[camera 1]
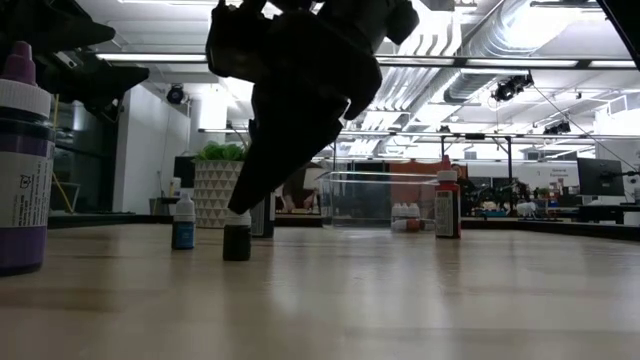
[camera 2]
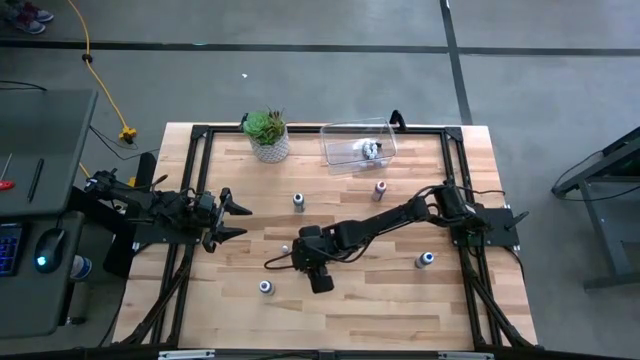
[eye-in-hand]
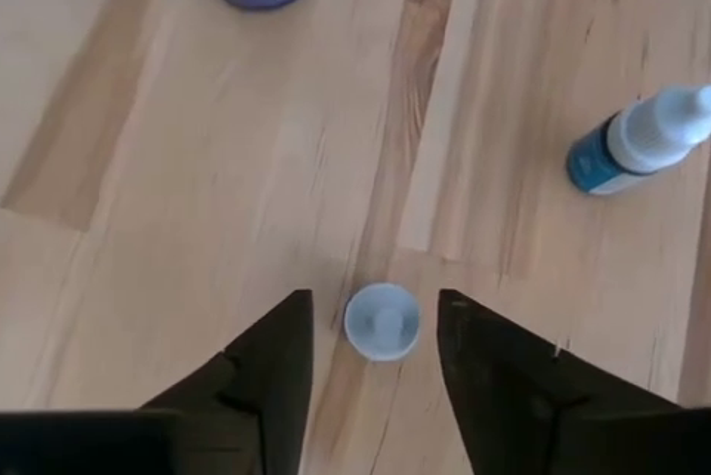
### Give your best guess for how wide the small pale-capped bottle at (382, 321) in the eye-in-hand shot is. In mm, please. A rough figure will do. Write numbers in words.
Seventeen millimetres

